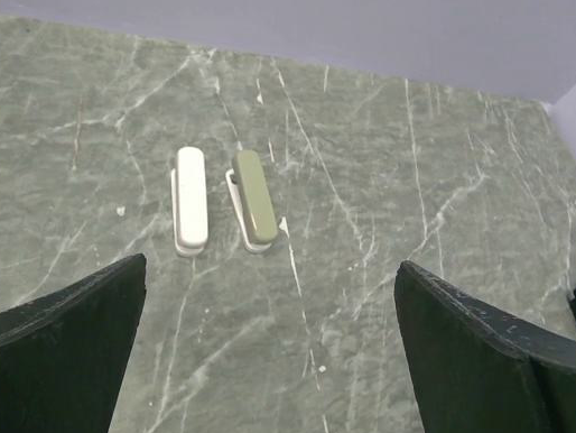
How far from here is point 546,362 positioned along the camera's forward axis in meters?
0.07

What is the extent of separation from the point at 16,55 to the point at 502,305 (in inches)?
26.11

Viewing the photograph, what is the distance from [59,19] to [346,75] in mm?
407

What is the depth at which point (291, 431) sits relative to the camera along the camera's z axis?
1.300 feet

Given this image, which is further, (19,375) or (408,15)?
(408,15)

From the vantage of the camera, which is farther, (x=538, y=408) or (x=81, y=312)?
(x=81, y=312)

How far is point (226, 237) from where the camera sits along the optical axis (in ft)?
1.55

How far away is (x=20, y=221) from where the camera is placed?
16.03 inches

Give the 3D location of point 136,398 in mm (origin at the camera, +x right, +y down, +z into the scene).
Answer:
(-128, 153, 367)

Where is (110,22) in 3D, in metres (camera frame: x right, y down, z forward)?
(-0.230, -0.250, 0.562)

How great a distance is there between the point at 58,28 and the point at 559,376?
63.3cm

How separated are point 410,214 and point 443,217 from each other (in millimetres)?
55

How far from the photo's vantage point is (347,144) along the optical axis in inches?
24.14

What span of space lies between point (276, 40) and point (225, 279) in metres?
0.37

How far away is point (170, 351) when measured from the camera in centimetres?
39.5

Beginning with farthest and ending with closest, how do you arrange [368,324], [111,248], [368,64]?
[368,64] → [368,324] → [111,248]

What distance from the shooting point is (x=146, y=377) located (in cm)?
37.8

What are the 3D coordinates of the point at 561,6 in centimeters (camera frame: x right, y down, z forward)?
(42.2, -32.3, 66.8)

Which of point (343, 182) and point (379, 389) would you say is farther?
point (343, 182)

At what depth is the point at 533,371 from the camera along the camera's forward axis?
67 mm

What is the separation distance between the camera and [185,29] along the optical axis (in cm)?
59.2

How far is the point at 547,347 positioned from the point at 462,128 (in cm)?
71.2

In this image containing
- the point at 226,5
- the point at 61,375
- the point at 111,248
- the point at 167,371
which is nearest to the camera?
the point at 61,375
